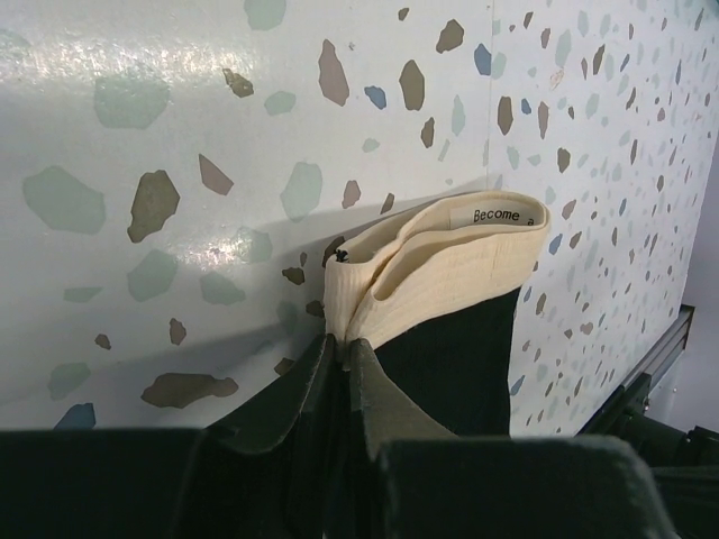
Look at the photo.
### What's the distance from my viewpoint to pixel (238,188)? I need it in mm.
136 millimeters

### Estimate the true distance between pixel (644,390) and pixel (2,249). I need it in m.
0.635 meters

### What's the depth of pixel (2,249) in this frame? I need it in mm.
101 millimeters

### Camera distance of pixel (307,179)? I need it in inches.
6.0 inches

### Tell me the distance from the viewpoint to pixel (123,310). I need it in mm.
122 millimeters

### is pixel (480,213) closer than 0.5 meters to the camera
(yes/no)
Yes

